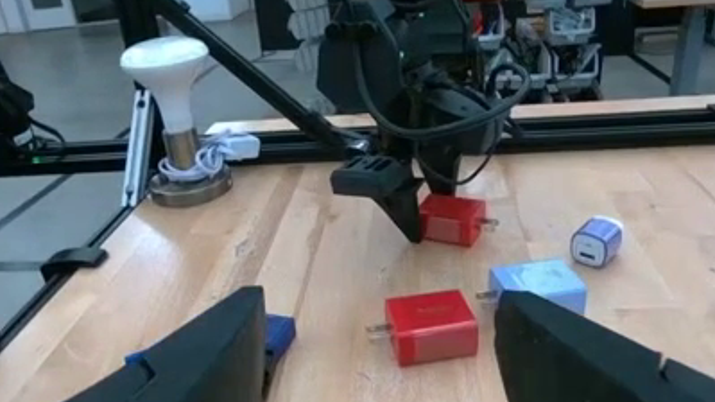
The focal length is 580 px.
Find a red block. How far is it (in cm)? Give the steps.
Position in the image: (432, 322)
Edge pixels: (390, 333), (475, 320)
Size in the image = √((475 − 390)² + (333 − 320)²) = 86 px
True size ≈ 5.7 cm
Distance = focal length × true size ÷ size in the image = 580 × 5.7 ÷ 86 = 38.4 cm
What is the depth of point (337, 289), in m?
0.480
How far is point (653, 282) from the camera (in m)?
0.441
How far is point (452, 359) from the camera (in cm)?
39.1
